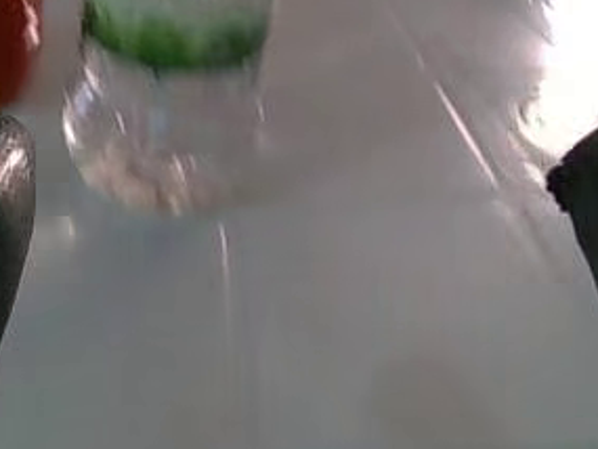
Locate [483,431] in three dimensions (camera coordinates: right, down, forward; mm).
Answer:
(45, 50, 223)

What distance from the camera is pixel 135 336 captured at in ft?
0.742

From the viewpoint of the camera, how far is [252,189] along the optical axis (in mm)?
296

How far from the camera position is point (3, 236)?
3.51 inches

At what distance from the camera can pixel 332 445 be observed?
0.210 meters

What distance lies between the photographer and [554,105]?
1.336 feet

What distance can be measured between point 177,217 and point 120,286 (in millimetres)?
39

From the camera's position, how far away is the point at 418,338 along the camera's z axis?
24.8 centimetres

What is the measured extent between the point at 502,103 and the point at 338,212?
14.1 cm

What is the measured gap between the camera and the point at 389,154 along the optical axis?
0.337 m

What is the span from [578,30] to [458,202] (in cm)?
24.2

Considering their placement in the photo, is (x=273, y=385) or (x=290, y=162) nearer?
(x=273, y=385)

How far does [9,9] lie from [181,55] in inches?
3.30

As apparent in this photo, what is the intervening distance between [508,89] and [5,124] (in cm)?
35.0

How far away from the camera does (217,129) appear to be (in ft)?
0.842

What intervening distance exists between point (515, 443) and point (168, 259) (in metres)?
0.107

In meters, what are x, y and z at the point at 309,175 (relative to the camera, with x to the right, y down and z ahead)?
(0.004, -0.018, 0.311)

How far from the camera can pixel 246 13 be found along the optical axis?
9.32 inches

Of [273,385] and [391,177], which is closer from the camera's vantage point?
[273,385]

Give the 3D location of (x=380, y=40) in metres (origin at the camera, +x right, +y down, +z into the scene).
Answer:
(0.042, -0.095, 0.437)
